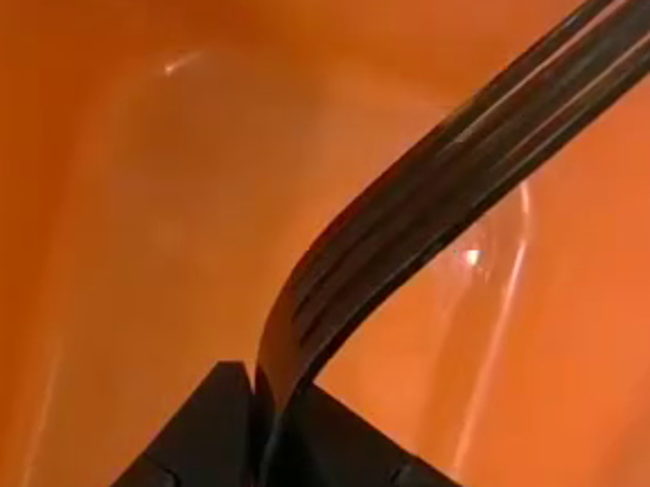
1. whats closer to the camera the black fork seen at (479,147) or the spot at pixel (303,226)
The nearer one is the black fork seen at (479,147).
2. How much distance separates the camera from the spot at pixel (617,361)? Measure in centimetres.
Maybe 20.3 cm.
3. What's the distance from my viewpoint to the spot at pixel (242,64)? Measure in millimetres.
Estimated at 240 mm.
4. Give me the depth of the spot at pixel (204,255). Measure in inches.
I'd say 9.6 in.
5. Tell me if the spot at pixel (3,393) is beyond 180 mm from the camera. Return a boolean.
True
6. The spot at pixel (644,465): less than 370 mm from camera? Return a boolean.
True
